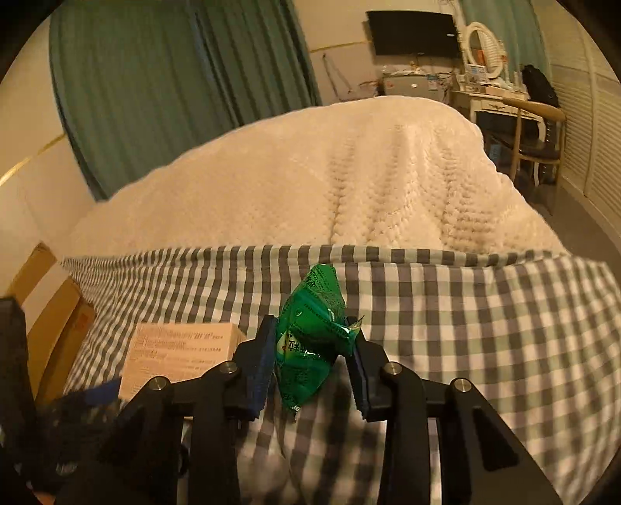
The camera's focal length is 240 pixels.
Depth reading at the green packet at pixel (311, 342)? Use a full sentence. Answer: Looking through the camera, the green packet at pixel (311, 342) is about 105 mm away.
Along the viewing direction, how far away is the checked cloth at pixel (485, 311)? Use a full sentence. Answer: As far as I can tell, the checked cloth at pixel (485, 311) is 111 mm from the camera.
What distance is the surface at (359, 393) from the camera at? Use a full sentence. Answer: The surface at (359, 393) lies at roughly 76 mm from the camera.
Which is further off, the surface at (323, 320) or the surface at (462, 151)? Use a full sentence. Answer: Of the two, the surface at (323, 320) and the surface at (462, 151), the farther is the surface at (462, 151).
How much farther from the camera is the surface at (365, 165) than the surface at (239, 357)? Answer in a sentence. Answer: The distance from the camera to the surface at (365, 165) minus the distance to the surface at (239, 357) comes out to 161 mm.
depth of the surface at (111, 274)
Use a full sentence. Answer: The picture puts the surface at (111, 274) at a depth of 300 mm.
